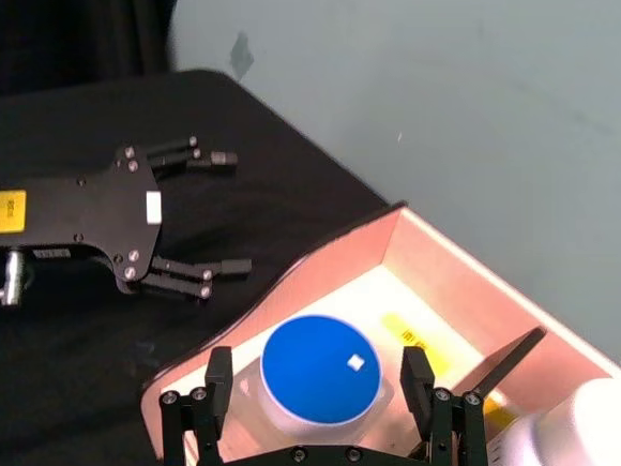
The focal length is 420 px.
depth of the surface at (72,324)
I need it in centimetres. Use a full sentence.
Looking through the camera, the surface at (72,324) is about 33.4 centimetres away.

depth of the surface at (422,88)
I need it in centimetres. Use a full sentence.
Looking through the camera, the surface at (422,88) is about 42.9 centimetres away.

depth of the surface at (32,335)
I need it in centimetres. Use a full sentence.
Looking through the camera, the surface at (32,335) is about 32.2 centimetres away.

